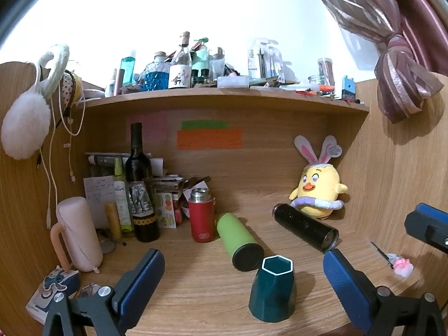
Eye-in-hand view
Prompt: If you index the photo as a matrix with rows counted from the top, does the dark green faceted cup sit in a later row than the wine bottle near (140, 187)? Format: JSON
Response: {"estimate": "yes"}

Prompt: Would a stick that only spans the distance from the camera to the yellow plush chick be long enough to touch the dark green faceted cup from the camera? Format: JSON
Response: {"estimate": "yes"}

Prompt: When the wrist drifts right in the image from above the green flask near (240, 242), is it going away from or toward the wine bottle near (140, 187)? Format: JSON
Response: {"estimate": "away from"}

Prompt: Which of the green flask near (240, 242) or the yellow plush chick sits with a smaller gap to the image's upper border? Format: JSON
Response: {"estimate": "the yellow plush chick"}

Prompt: Would a right-to-left scan of this photo reach the yellow plush chick before the green flask near (240, 242)? Format: JSON
Response: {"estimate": "yes"}

Prompt: To crop this photo so the yellow plush chick is cut out but the red flask near (200, 216) stays in, which side should be trimmed: right or left? Format: JSON
Response: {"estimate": "right"}

